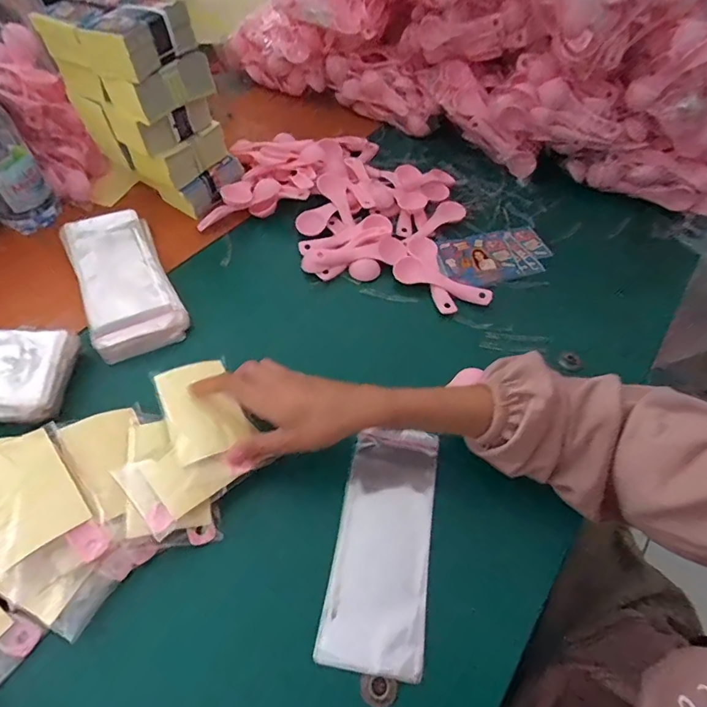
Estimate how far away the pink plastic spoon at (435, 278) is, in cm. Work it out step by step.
Opposite edges: (393, 265), (492, 294)
Physical size across the line of sight ≈ 11.8 cm
Apparent size = √((492 − 393)² + (294 − 265)²) = 103 px
Focal length ≈ 450 px
Distance from the camera = focal length × physical size ÷ apparent size = 450 × 11.8 ÷ 103 = 51.6 cm
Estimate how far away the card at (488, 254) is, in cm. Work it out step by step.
Opposite edges: (440, 269), (548, 247)
Physical size across the line of sight ≈ 13.5 cm
Apparent size = √((548 − 440)² + (269 − 247)²) = 110 px
Distance from the camera = focal length × physical size ÷ apparent size = 450 × 13.5 ÷ 110 = 55.2 cm
